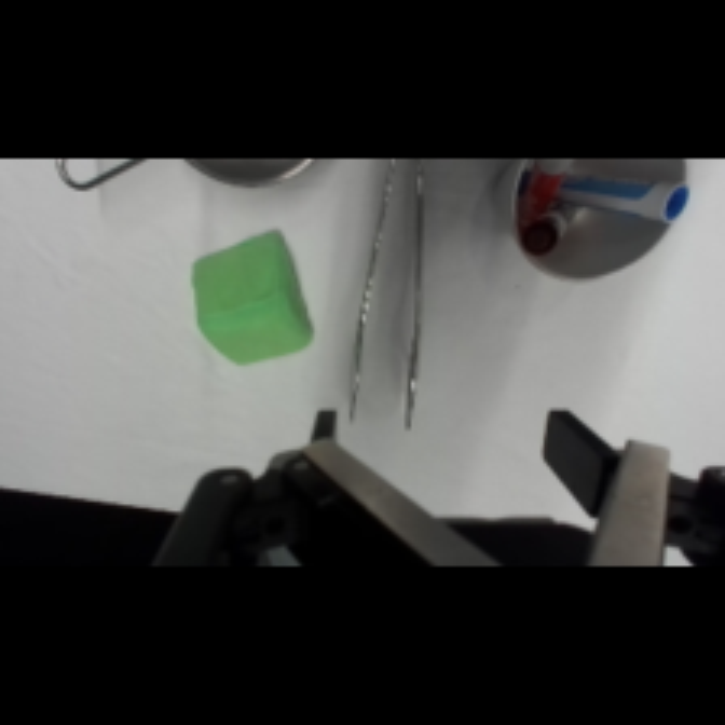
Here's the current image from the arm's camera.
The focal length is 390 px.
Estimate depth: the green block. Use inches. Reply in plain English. The camera sees the green block at a depth of 12.4 inches.
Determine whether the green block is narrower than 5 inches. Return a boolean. true
